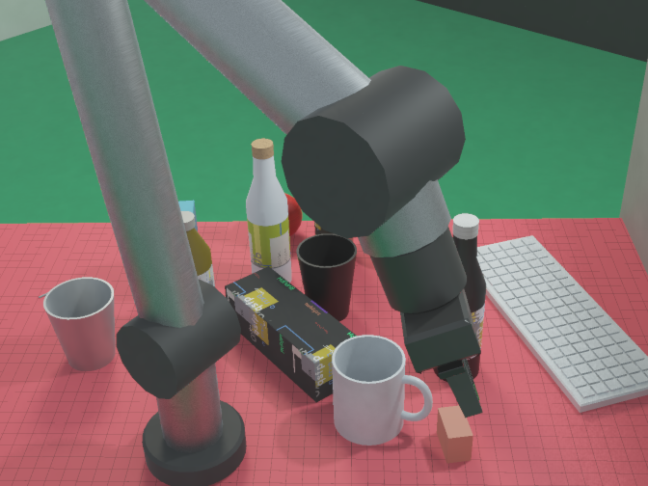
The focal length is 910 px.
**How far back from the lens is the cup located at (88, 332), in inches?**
46.1 in

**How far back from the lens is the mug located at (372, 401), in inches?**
41.5 in

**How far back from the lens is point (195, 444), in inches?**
40.9 in

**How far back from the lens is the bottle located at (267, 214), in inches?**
50.5 in

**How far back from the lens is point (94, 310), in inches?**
49.0 in

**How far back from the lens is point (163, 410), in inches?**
40.2 in

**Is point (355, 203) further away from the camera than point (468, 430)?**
no

